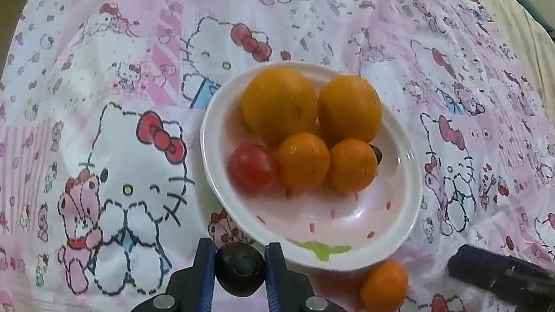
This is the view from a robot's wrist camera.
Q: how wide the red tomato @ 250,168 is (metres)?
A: 0.034 metres.
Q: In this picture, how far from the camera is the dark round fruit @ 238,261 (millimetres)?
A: 105 millimetres.
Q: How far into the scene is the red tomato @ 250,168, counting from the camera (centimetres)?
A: 19.6 centimetres.
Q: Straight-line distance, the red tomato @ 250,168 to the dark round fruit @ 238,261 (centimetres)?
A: 9.9 centimetres.
